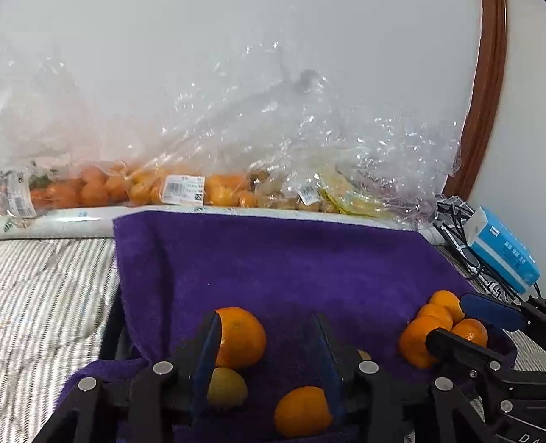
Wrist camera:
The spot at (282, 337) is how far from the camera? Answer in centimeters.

About 17.4 cm.

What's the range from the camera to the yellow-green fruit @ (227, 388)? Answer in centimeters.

About 11.6 cm.

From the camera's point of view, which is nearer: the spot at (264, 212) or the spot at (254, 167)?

The spot at (264, 212).

